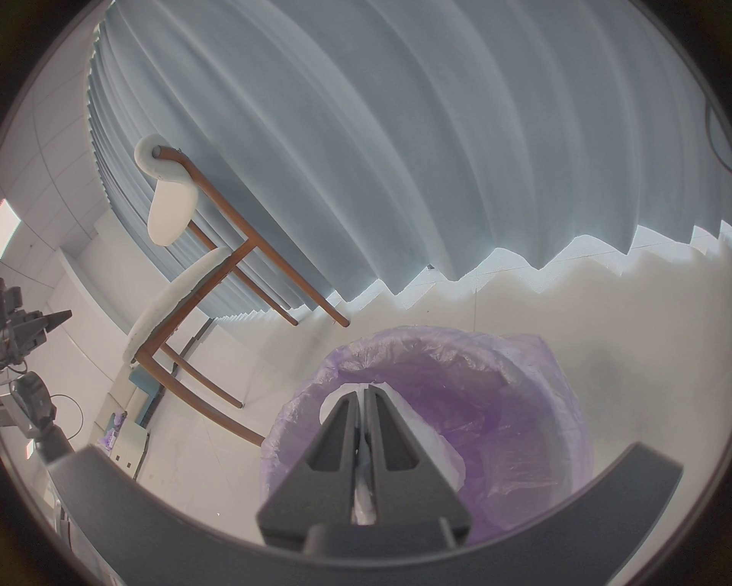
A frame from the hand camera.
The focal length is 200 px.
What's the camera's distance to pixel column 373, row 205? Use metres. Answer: Roughly 0.445 metres.
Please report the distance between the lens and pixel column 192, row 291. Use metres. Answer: Close to 0.355 metres.
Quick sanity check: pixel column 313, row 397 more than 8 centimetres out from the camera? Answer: yes
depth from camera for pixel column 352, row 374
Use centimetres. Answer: 18.2 centimetres or so.
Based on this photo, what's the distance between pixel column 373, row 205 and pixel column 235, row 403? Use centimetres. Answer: About 85.7 centimetres, straight-line.
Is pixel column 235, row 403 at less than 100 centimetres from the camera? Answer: yes
